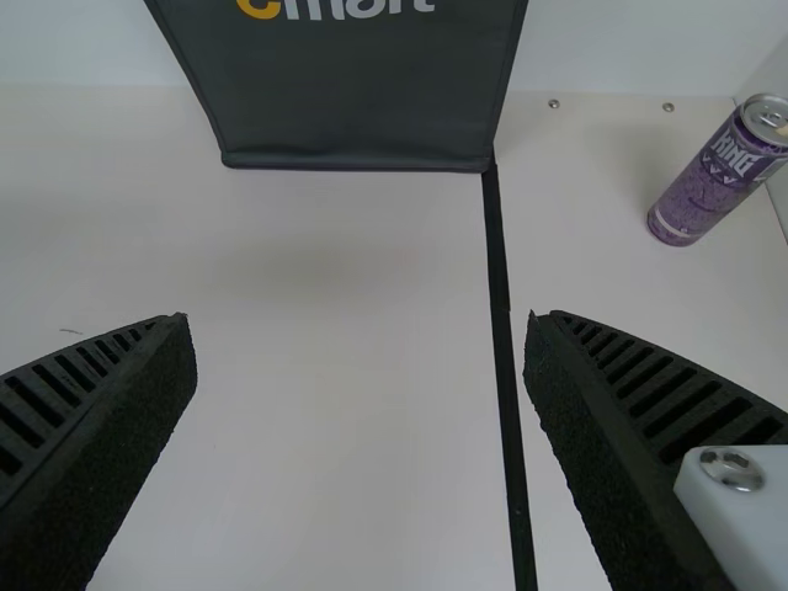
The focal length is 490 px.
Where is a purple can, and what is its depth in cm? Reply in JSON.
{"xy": [720, 172], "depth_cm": 40.4}
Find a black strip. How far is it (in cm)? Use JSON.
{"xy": [502, 333], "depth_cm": 46.0}
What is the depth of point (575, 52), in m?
0.544
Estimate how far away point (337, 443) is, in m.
0.415
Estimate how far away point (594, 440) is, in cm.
7.9
